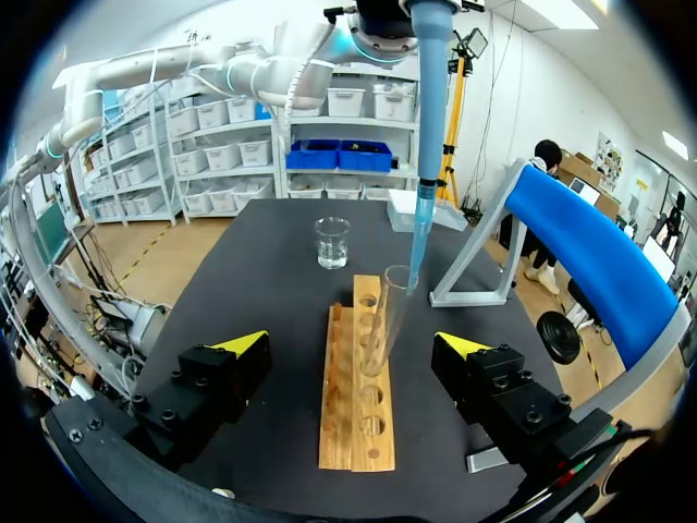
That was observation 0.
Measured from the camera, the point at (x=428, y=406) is 23.6 cm away.
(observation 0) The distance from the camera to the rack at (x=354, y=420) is 16.0 cm.
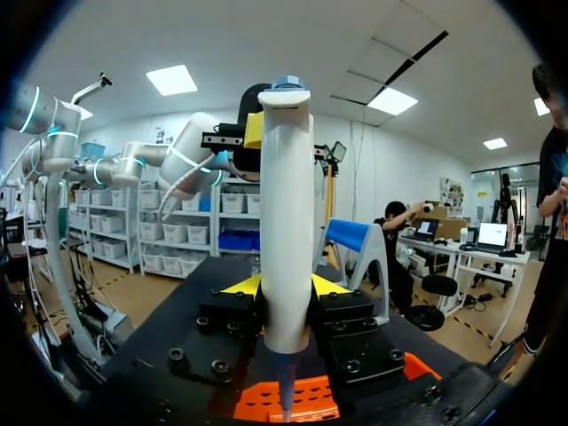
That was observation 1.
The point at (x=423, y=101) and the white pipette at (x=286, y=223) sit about 303.5 cm from each other.
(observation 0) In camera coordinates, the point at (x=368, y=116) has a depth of 166.0 cm.
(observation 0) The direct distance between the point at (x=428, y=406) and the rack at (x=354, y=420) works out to 13.4 cm.
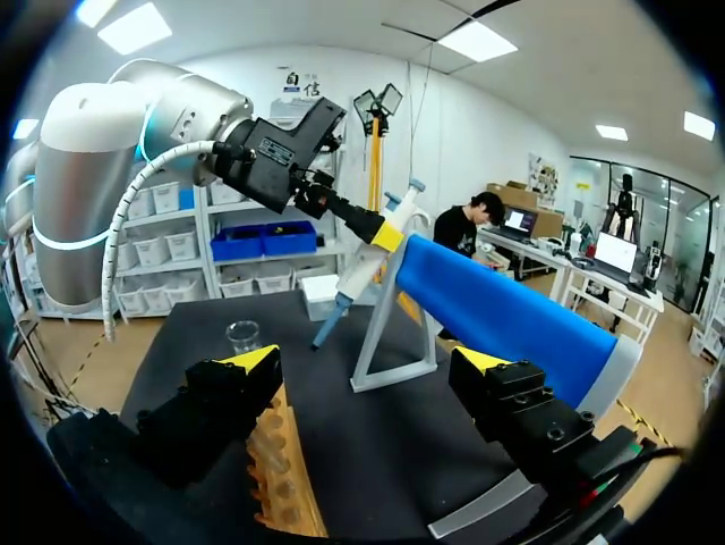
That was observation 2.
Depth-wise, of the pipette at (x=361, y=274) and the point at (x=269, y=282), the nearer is the pipette at (x=361, y=274).
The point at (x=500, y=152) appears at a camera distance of 283.9 cm.
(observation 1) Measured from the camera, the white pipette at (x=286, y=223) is 8.0 cm away.
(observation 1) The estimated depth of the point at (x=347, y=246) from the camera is 46.6 cm.
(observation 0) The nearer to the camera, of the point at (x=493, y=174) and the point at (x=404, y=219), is the point at (x=404, y=219).
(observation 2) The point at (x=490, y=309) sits 17.1 cm from the camera.
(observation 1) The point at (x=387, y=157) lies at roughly 301.3 cm from the camera.
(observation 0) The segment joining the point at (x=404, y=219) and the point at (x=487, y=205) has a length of 249.1 cm.
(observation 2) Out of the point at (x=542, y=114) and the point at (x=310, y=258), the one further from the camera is the point at (x=542, y=114).
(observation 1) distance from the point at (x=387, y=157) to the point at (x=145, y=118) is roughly 455.5 cm
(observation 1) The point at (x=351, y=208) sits 287.8 cm from the camera.
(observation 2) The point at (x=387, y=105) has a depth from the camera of 147.1 cm.
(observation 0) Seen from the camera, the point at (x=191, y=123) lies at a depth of 139.4 cm.
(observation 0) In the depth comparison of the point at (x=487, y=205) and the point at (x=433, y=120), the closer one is the point at (x=433, y=120).
